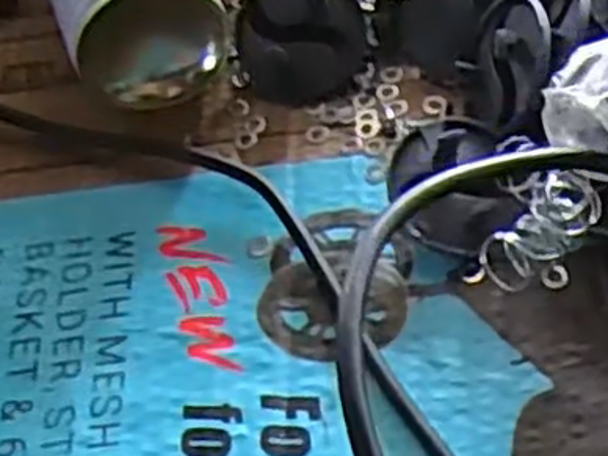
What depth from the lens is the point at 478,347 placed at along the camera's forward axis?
0.363 m

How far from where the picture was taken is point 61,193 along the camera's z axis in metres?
0.446

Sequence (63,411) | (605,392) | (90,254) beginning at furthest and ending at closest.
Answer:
(90,254) > (63,411) > (605,392)

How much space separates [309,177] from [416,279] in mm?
69

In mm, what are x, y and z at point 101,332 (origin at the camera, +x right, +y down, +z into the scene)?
(-76, 40, 398)

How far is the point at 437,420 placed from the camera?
347mm

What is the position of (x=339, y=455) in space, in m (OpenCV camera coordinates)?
(0.012, 0.078, 0.350)

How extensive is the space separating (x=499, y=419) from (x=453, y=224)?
0.079m

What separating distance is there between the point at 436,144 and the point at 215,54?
10.9cm

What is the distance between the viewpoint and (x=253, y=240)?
1.345 feet

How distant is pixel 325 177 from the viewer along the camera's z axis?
1.398 ft

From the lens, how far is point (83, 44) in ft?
1.414

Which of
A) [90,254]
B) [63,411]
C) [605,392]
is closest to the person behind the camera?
[605,392]

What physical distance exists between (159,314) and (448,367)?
0.113 meters

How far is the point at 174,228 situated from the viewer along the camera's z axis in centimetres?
42.2

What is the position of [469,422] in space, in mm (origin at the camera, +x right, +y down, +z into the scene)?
(57, 67, 345)

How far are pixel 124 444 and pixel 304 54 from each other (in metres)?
0.181

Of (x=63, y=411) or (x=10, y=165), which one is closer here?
(x=63, y=411)

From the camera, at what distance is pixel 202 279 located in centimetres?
40.3

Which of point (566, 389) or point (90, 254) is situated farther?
point (90, 254)

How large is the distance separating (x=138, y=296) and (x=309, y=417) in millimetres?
88

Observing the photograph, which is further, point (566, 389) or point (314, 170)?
point (314, 170)

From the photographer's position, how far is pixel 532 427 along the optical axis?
342 mm
